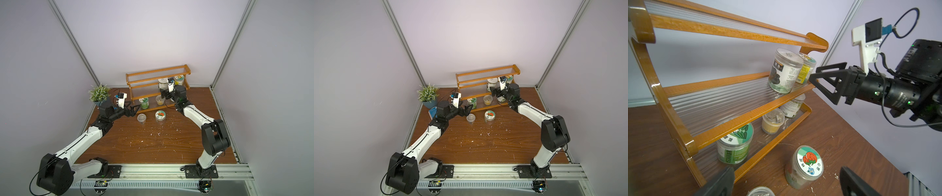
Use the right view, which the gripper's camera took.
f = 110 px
Tell me how far the end effector's fingertips are from the red-pictured jar seen at <806, 166>. [inches] Write numbers in words.
Answer: Eight inches.
If the gripper moves 1.9 inches in the direction it points, is it still short of the green jar seen at <733, 149>, or not?
Answer: Yes.
Along the approach vector, what's the offset from the TCP to the small yellow cup seen at <772, 123> (inches)? Write numbers in words.
Answer: Nine inches.
aligned with the small yellow cup seen at <772, 123> within 2 inches?
Answer: No.
How far should the hand move laterally to line up with the green jar seen at <733, 149> (inches)? Write numbers in words.
Answer: Left five inches.
